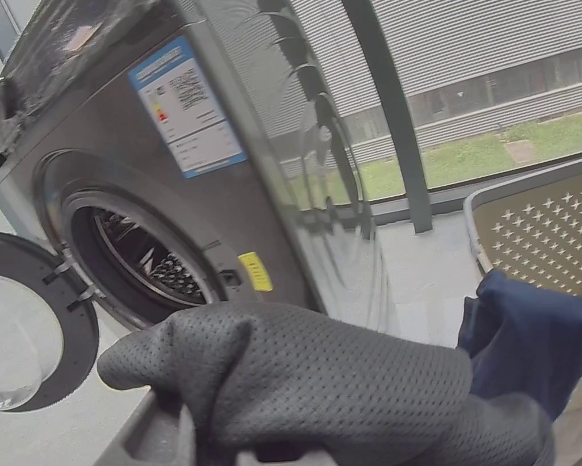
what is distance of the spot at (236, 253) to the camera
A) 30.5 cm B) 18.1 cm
A

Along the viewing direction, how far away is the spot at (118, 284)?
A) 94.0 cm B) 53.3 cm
B

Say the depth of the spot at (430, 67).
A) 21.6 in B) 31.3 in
B

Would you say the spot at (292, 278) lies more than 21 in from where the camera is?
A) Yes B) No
B

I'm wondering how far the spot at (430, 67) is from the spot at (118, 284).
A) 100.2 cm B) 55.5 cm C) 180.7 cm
A

